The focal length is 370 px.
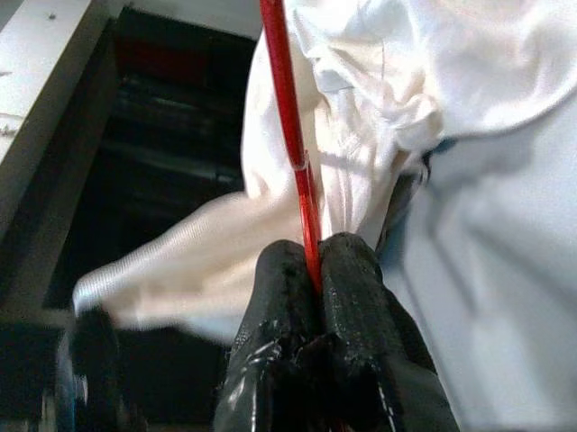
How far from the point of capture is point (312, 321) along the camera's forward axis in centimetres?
6.6

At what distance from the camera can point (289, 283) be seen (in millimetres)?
73

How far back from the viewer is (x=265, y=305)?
0.068 meters

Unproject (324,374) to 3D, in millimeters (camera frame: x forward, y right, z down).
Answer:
(59, 6, 27)

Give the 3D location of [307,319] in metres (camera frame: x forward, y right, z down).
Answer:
(0.066, 0.004, 0.019)

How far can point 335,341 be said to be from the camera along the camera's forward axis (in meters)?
0.060

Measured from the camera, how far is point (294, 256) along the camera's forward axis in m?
0.080

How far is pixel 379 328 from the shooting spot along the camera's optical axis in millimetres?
62

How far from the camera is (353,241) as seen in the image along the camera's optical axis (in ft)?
0.277

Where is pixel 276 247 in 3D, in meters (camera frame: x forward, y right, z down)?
(0.085, -0.003, 0.008)

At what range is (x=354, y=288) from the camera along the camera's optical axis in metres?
0.069

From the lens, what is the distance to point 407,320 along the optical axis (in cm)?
6.6
